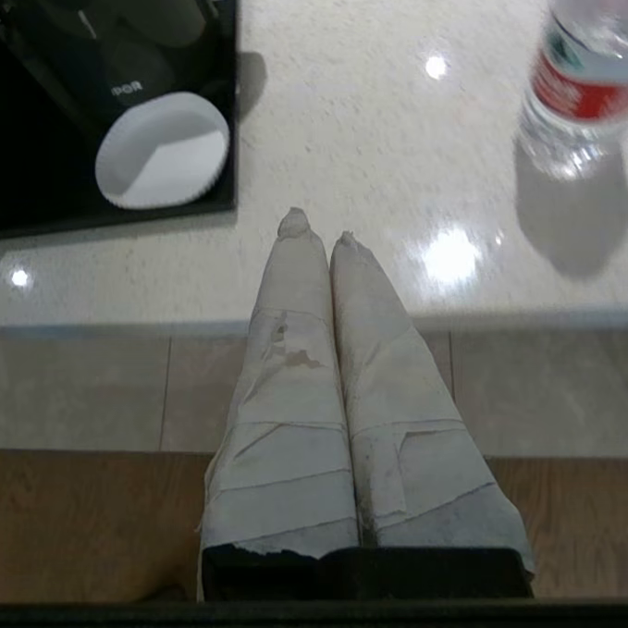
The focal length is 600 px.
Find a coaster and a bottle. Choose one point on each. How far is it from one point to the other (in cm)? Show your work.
Coaster: at (163, 150), depth ≈ 44.9 cm
Bottle: at (593, 65), depth ≈ 28.6 cm
Offset in the image plane ≈ 24.0 cm
Depth offset = 44.9 − 28.6 = 16.3 cm
Total distance = √(offset in the image plane² + depth offset²) = √(24.0² + 16.3²) = 29.0 cm
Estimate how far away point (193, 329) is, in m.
0.422
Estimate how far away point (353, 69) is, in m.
0.448
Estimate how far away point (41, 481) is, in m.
1.334
